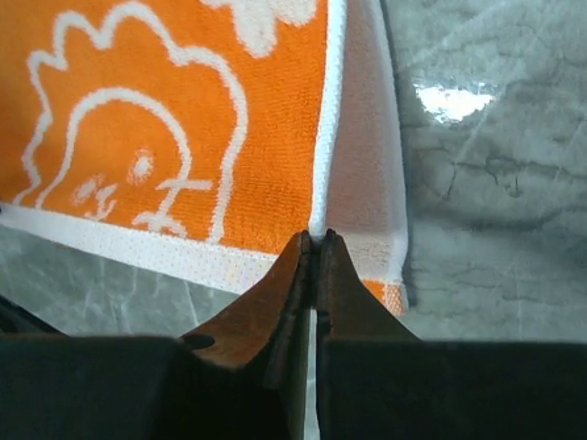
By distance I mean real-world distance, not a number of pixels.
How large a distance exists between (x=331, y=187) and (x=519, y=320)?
7.2 cm

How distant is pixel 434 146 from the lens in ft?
0.495

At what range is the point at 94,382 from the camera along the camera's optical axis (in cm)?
3.4

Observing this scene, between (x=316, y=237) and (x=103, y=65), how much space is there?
0.137 meters

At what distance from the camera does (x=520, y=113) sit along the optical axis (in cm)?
13.1

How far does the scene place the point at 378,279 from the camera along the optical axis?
176 millimetres

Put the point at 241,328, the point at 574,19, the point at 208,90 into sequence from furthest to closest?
1. the point at 208,90
2. the point at 574,19
3. the point at 241,328

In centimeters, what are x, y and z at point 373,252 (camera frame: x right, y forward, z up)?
(2.6, 17.1, -1.0)

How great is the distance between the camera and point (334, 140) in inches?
6.05

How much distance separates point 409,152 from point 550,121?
0.141ft

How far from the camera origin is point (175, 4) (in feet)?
0.589

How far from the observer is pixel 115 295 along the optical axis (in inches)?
12.82

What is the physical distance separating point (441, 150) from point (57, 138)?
0.199 metres

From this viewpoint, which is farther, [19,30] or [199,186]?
[19,30]

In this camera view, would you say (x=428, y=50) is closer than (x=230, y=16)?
Yes

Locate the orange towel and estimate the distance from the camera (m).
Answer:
(142, 40), 0.198 m

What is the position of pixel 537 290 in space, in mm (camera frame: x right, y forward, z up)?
(73, 150, -21)

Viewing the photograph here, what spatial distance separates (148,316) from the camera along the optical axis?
1.020ft
